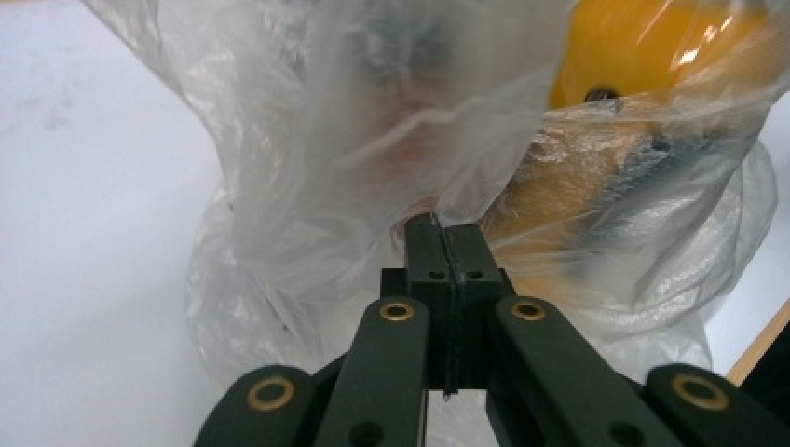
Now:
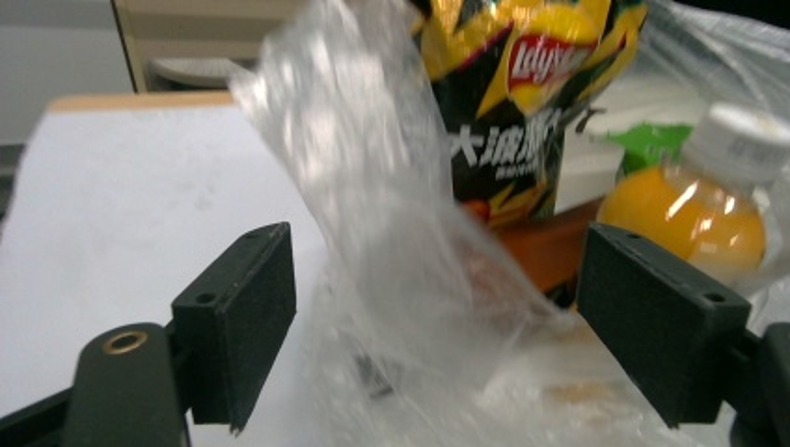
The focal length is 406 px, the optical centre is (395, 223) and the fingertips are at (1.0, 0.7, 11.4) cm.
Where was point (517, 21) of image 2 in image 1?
out of view
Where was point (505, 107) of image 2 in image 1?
out of view
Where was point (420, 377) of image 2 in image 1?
[332, 314]
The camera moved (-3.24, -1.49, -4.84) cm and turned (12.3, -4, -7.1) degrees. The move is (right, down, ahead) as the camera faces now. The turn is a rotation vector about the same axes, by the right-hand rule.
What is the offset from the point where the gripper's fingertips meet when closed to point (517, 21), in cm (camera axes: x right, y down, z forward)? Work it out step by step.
Match in image 1: out of view, so can't triangulate
Estimated depth ≈ 18.2 cm
Right of the camera = (x − centre x) × depth ÷ focal length = (517 − 395) × 18.2 ÷ 406 = 5.5 cm
Down from the camera = (y − centre y) × depth ÷ focal length = (21 − 223) × 18.2 ÷ 406 = -9.1 cm
Offset = (right, down, depth) − fingertips = (5.5, -9.1, 18.2) − (1.0, 0.7, 11.4) = (4.5, -9.8, 6.8) cm
Between the fingers? no
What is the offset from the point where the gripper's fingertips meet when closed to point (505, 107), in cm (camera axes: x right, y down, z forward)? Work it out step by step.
Match in image 1: out of view, so can't triangulate
Estimated depth ≈ 19.9 cm
Right of the camera = (x − centre x) × depth ÷ focal length = (505 − 395) × 19.9 ÷ 406 = 5.4 cm
Down from the camera = (y − centre y) × depth ÷ focal length = (107 − 223) × 19.9 ÷ 406 = -5.7 cm
Offset = (right, down, depth) − fingertips = (5.4, -5.7, 19.9) − (1.0, 0.7, 11.4) = (4.4, -6.4, 8.5) cm
Between the fingers? no
